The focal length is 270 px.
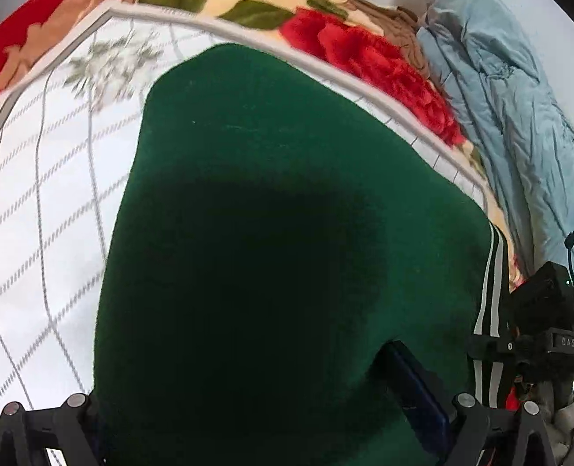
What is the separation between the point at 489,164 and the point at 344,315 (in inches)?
29.21

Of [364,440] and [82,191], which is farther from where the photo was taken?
[82,191]

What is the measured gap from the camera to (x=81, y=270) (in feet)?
0.551

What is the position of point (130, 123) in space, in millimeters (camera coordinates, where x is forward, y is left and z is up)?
(233, 162, 121)

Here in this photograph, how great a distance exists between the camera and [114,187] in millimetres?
202

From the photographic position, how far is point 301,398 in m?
0.082

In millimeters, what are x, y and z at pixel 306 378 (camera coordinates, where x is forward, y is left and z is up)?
(84, -7, -51)

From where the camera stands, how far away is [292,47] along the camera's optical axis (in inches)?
15.41

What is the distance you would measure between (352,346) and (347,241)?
4.1 centimetres

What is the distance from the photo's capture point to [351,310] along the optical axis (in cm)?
9.7

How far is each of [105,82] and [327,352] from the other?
362mm

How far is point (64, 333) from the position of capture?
0.474 ft

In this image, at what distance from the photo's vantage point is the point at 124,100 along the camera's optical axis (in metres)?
0.239

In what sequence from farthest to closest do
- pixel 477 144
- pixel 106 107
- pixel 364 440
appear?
pixel 477 144 → pixel 106 107 → pixel 364 440

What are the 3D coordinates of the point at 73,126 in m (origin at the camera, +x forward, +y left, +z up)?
(0.203, 0.225, 0.124)

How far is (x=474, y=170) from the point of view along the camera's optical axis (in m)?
0.539

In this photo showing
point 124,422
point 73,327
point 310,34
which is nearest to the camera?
point 124,422

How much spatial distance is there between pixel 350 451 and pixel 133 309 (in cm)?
10.3

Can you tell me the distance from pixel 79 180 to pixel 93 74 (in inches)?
6.75

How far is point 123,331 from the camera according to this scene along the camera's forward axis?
0.067 m

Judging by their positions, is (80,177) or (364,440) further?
(80,177)

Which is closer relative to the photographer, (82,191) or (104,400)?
(104,400)

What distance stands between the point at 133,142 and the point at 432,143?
0.518m
